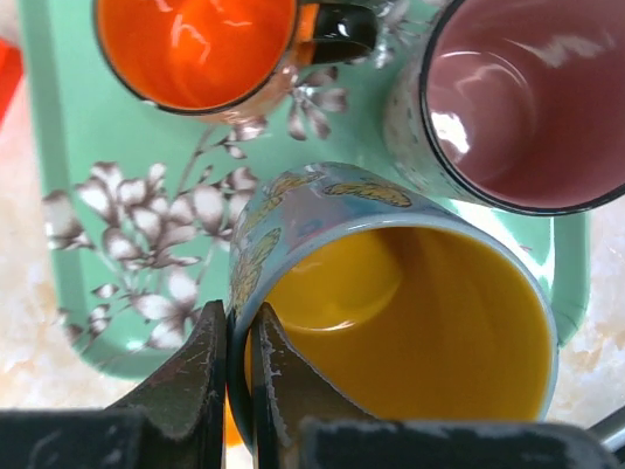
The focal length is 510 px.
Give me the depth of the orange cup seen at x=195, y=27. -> roughly 28.5 cm
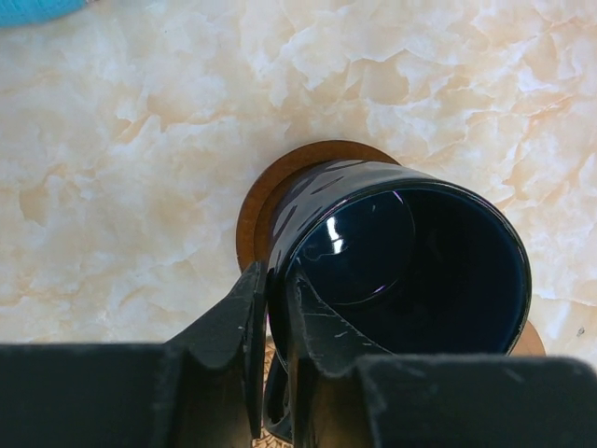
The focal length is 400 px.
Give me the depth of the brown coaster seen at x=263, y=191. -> roughly 21.6 cm
